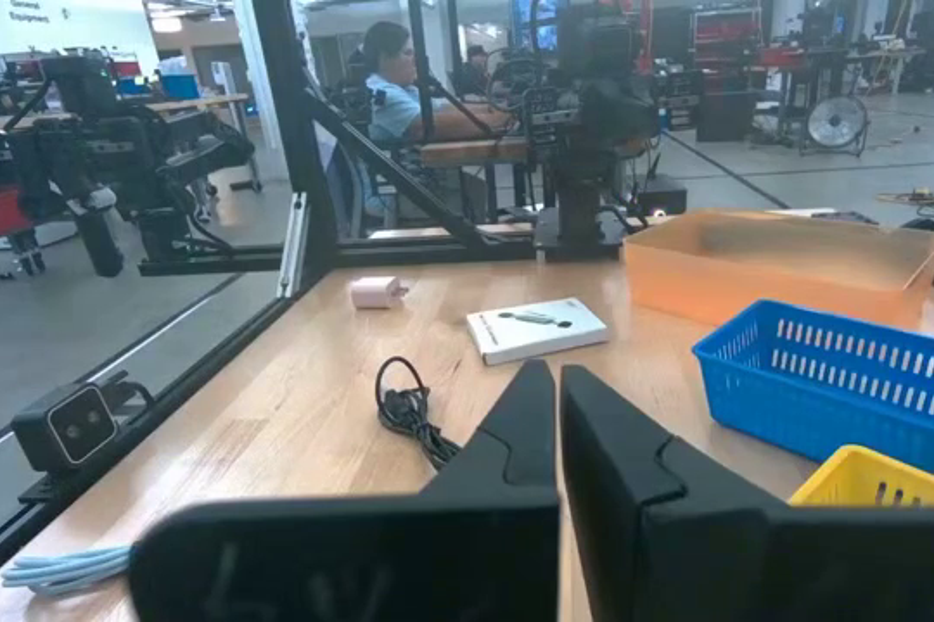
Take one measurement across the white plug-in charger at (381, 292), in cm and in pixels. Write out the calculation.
Real size ≈ 6.1 cm
Edges: (350, 292), (405, 292)
Size in the image = 405 - 350 = 55 px
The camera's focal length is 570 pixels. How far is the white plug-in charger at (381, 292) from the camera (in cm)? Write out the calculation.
Depth = focal length * real size / size in the image = 570 * 6.1 / 55 = 63.2 cm
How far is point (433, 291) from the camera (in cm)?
67.9
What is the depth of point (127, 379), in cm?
44.6
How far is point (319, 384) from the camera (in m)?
0.49
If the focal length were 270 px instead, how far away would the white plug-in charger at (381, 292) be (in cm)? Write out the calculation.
Depth = focal length * real size / size in the image = 270 * 6.1 / 55 = 29.9 cm
